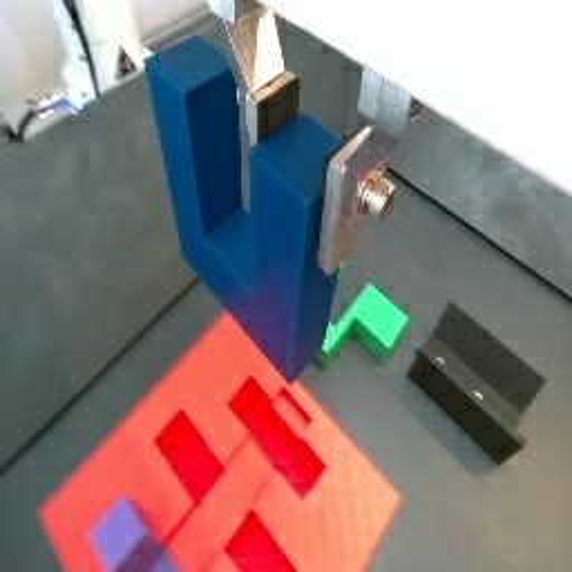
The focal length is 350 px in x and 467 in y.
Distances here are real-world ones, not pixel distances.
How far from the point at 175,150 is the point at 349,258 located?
14.59 inches

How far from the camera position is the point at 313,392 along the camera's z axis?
41.8cm

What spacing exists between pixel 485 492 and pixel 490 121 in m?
0.40

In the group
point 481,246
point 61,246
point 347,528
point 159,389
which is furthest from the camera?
point 481,246

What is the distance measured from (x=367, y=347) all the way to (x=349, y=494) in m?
0.16

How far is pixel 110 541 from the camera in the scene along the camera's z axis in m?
0.25

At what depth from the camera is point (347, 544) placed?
11.73 inches

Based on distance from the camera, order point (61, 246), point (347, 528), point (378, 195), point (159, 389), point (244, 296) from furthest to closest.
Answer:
1. point (61, 246)
2. point (159, 389)
3. point (347, 528)
4. point (244, 296)
5. point (378, 195)

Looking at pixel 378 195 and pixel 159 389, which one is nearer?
pixel 378 195

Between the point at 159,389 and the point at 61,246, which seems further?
the point at 61,246

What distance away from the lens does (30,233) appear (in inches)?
14.54

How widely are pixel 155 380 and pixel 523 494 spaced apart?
0.42 m

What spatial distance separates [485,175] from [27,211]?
0.60 metres

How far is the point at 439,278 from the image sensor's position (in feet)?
1.64

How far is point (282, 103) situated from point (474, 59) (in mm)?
86

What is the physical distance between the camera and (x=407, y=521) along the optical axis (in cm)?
35.4

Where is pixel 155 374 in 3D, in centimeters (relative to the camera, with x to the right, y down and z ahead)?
(-15.1, 7.9, 42.6)

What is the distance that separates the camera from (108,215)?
42.0 centimetres

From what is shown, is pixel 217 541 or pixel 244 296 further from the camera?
pixel 217 541

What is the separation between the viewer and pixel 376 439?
1.290ft

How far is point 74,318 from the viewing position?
402 millimetres

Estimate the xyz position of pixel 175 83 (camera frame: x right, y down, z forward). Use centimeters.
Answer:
(-4.6, -6.9, 15.5)

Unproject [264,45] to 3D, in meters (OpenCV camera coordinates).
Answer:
(-0.005, -0.067, 0.128)
